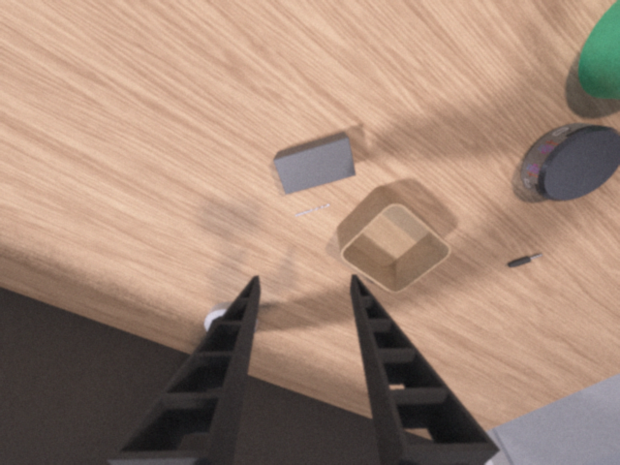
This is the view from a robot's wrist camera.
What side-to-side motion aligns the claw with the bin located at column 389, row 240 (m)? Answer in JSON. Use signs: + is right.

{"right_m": 0.123}

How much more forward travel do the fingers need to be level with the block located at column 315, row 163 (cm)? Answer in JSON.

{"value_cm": 14.8}

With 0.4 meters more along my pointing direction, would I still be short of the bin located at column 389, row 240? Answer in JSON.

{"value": false}

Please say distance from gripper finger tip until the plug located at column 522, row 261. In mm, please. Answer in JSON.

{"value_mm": 387}

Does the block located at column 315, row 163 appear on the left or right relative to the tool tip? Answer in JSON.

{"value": "right"}

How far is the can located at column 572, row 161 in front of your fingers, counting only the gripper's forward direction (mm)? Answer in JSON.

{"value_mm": 147}

